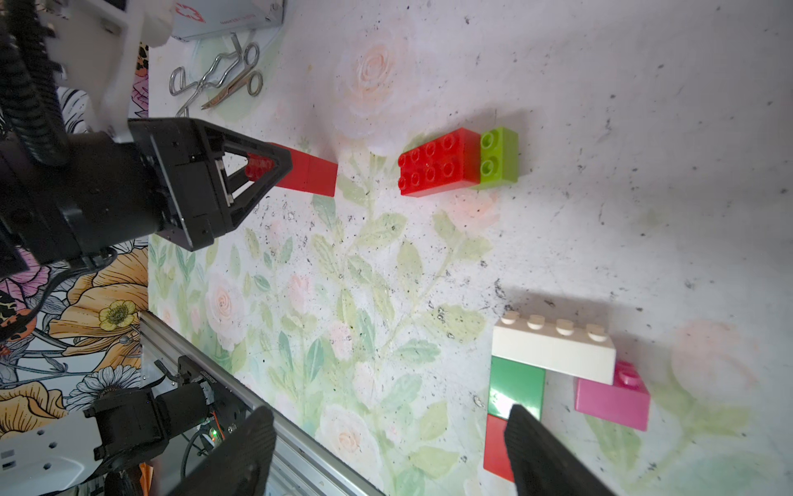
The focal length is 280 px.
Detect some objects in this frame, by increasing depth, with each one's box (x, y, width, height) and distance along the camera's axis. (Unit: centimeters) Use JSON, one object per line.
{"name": "pink toy brick", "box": [575, 361, 76, 70], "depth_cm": 14.8}
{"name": "white toy brick", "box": [492, 311, 124, 74], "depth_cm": 15.5}
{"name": "green toy brick", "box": [473, 127, 46, 62], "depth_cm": 17.8}
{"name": "green toy brick", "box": [488, 356, 58, 64], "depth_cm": 17.8}
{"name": "metal scissors", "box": [202, 42, 61, 68], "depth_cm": 35.6}
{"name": "metal scissors", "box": [169, 33, 74, 84], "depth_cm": 42.0}

